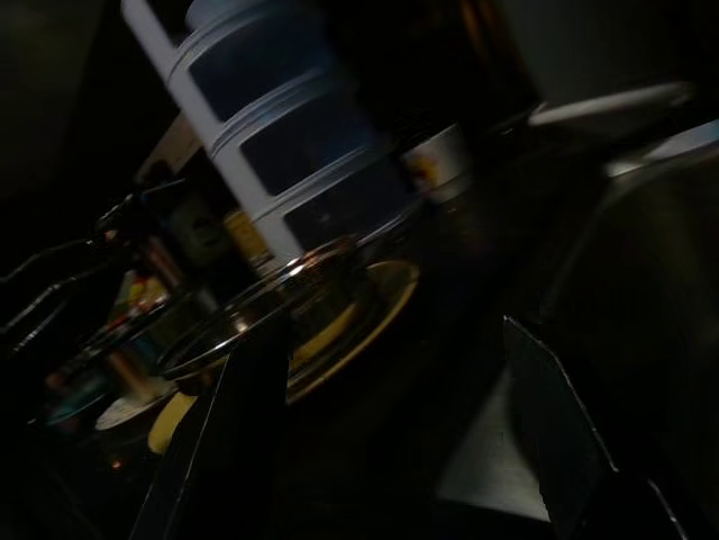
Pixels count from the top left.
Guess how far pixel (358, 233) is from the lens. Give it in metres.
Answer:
0.59 metres
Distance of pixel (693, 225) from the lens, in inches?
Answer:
15 inches
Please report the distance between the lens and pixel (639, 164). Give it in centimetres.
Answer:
40 centimetres
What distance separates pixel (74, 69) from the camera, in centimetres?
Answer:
105 centimetres
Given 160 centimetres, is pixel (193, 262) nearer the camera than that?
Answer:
yep
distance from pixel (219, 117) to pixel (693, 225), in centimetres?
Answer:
51 centimetres
